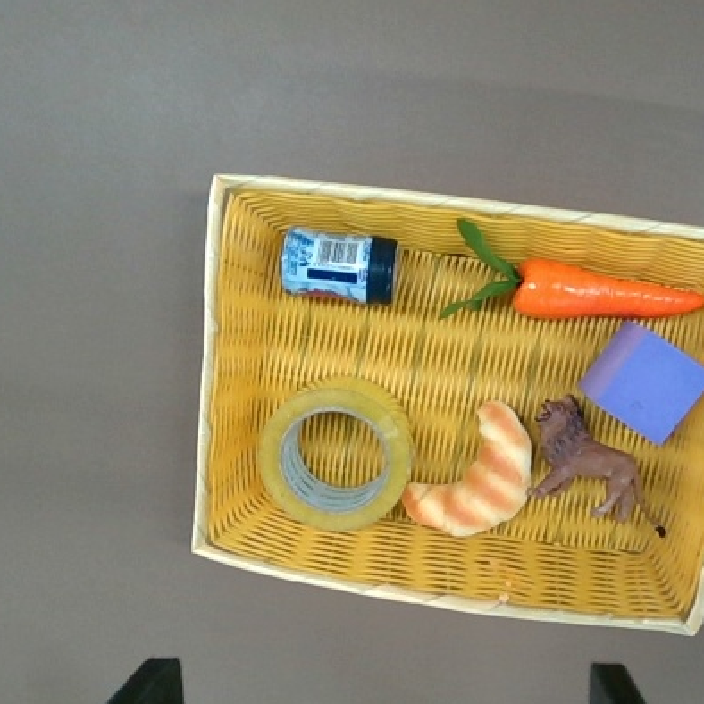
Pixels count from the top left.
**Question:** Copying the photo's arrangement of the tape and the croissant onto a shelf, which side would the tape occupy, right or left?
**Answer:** Left

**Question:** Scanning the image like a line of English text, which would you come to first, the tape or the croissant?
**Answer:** The tape

